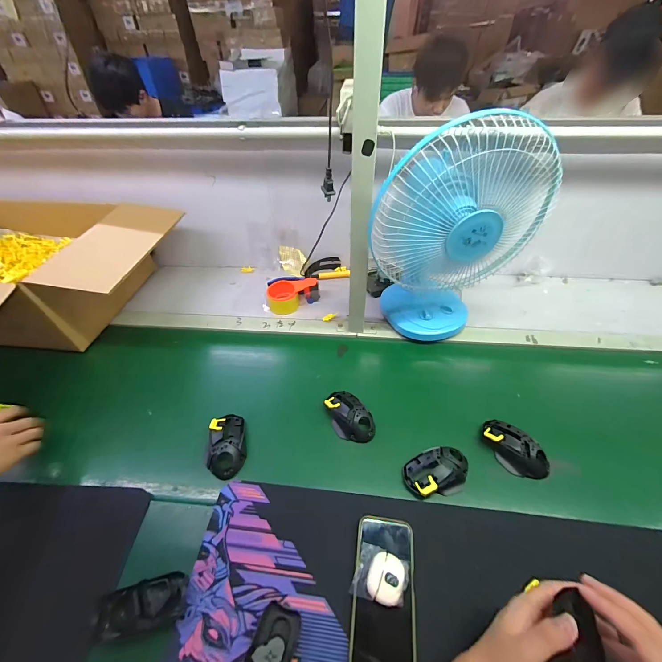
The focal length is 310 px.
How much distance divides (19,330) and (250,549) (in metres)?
0.630

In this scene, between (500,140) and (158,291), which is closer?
(500,140)

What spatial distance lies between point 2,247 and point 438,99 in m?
1.614

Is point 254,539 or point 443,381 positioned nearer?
point 254,539

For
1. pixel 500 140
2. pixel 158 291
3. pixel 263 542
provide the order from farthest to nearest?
1. pixel 158 291
2. pixel 500 140
3. pixel 263 542

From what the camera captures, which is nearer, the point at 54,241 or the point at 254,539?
the point at 254,539

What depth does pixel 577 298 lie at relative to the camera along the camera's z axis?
2.800 ft

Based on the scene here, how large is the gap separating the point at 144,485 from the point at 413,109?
1637mm

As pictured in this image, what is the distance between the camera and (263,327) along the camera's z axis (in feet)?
2.608

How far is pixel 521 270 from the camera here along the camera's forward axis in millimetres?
885

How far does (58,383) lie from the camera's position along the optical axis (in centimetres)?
71.8

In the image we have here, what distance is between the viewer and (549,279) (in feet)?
2.961

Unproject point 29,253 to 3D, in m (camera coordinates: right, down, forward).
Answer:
(-0.863, -0.223, 0.878)

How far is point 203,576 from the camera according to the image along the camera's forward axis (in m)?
0.436

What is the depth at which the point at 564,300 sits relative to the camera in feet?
2.800

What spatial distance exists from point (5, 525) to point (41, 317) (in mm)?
395

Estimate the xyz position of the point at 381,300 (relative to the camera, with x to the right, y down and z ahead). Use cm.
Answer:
(13.3, -7.9, 80.8)

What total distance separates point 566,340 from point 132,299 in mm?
1164

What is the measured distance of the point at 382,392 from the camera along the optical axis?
80.7 cm

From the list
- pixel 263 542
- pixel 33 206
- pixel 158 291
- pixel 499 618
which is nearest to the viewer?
pixel 499 618

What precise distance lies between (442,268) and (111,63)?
1.510 metres

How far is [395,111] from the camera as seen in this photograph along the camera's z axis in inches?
55.44

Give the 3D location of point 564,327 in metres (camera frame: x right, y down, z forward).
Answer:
(0.598, -0.010, 0.785)
